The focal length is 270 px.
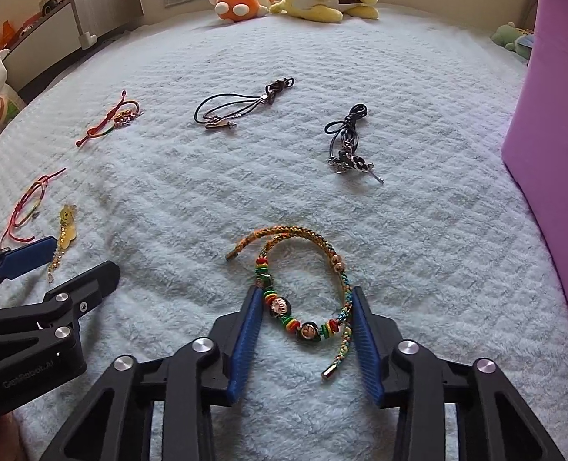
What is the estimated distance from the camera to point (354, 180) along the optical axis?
0.512 ft

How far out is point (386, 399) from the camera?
0.199ft

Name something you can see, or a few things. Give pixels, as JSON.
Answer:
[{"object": "braided beaded bracelet", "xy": [298, 281]}]

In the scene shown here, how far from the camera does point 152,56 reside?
1.268 ft

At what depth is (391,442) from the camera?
74mm

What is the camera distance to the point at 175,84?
277mm

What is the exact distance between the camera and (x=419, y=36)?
1.358ft

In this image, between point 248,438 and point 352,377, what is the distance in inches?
1.93

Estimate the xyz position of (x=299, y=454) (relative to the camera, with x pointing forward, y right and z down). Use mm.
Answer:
(76, 4, 86)

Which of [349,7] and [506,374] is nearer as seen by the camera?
[506,374]

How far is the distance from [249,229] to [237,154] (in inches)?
2.54

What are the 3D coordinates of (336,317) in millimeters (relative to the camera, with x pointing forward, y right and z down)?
(109, 22, 38)

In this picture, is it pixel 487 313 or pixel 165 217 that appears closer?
pixel 487 313

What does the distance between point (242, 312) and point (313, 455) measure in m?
0.065

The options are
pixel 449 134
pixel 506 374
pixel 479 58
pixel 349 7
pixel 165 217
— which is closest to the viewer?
pixel 506 374

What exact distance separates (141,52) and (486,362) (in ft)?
2.298

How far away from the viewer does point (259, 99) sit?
21.9cm

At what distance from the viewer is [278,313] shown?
108mm
